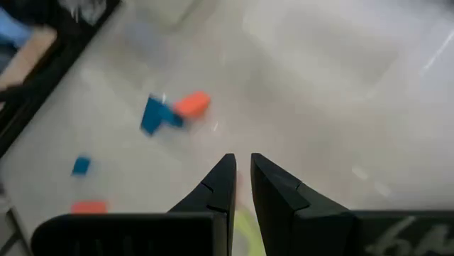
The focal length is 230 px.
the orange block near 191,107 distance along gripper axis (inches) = 8.9
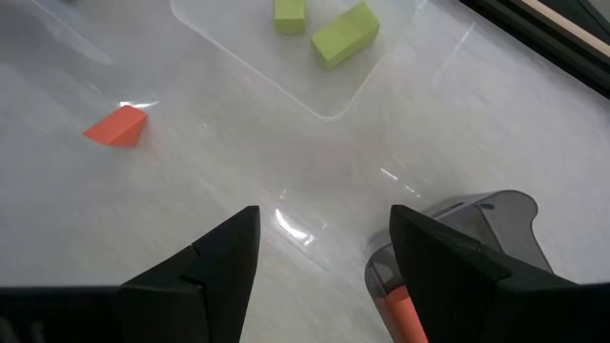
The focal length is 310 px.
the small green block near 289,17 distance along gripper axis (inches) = 9.1
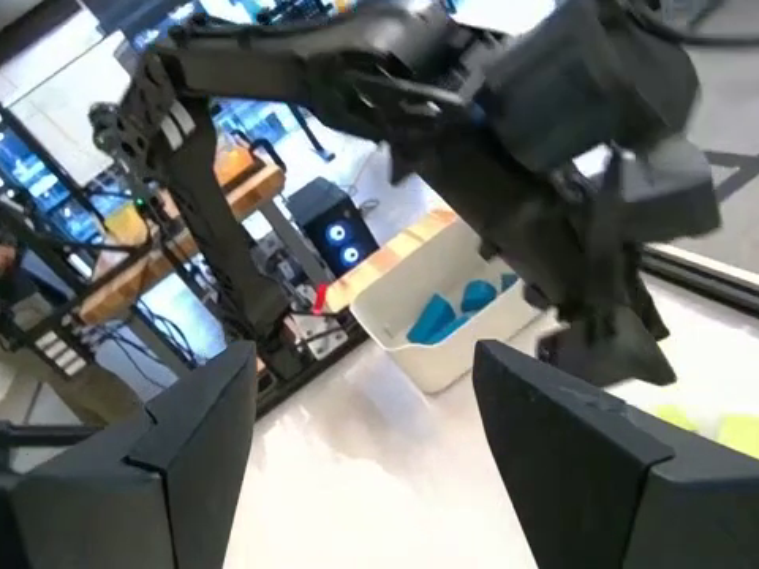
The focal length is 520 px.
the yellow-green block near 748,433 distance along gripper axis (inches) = 7.0
